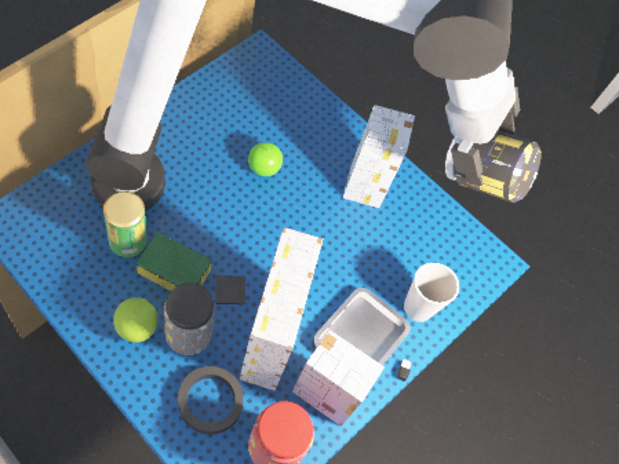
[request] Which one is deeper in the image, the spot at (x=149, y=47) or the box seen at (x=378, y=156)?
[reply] box seen at (x=378, y=156)
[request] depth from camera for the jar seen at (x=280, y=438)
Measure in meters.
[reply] 1.06
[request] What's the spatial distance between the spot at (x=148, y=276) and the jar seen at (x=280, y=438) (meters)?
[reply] 0.37
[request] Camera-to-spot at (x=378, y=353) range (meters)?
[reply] 1.27
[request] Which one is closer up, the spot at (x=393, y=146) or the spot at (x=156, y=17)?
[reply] spot at (x=156, y=17)
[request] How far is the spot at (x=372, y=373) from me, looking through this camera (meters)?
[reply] 1.10
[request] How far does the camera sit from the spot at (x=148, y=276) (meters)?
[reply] 1.26
